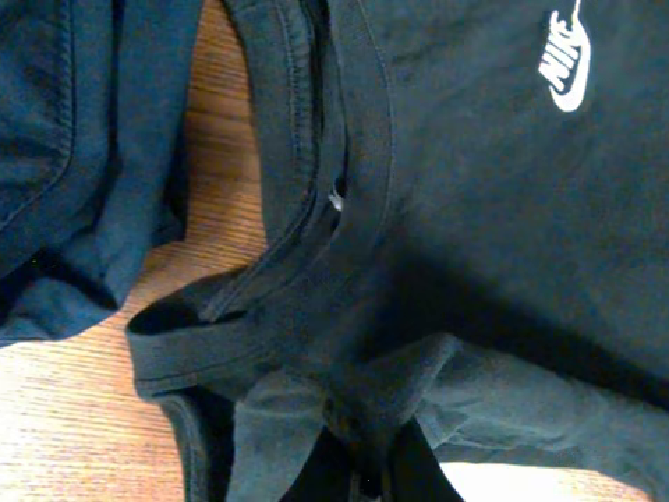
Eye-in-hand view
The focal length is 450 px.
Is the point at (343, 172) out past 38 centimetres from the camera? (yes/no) no
